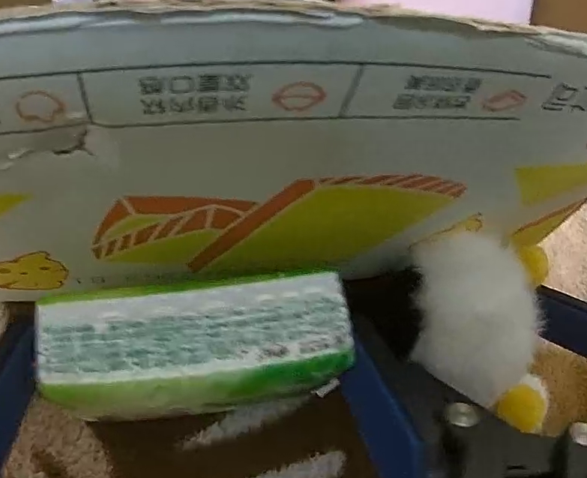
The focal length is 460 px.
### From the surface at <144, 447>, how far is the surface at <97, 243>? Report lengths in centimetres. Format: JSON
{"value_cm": 7.4}

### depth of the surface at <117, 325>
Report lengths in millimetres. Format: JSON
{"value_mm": 97}

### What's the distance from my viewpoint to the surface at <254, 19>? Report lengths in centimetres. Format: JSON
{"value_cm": 5.1}

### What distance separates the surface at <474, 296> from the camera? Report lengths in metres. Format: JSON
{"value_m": 0.124}

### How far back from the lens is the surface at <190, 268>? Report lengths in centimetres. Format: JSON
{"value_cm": 12.4}

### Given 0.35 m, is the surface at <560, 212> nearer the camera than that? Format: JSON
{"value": true}

